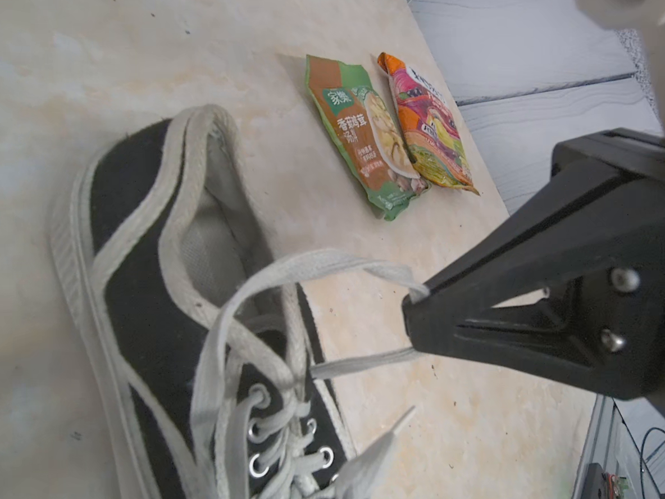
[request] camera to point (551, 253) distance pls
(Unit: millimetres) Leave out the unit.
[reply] 104
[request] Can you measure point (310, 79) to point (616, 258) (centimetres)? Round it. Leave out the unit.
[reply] 29
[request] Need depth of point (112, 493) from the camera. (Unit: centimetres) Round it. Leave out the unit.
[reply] 14
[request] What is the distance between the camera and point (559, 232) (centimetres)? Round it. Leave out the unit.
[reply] 11
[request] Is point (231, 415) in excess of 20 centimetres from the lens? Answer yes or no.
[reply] No
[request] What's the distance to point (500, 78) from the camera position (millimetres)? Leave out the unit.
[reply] 654
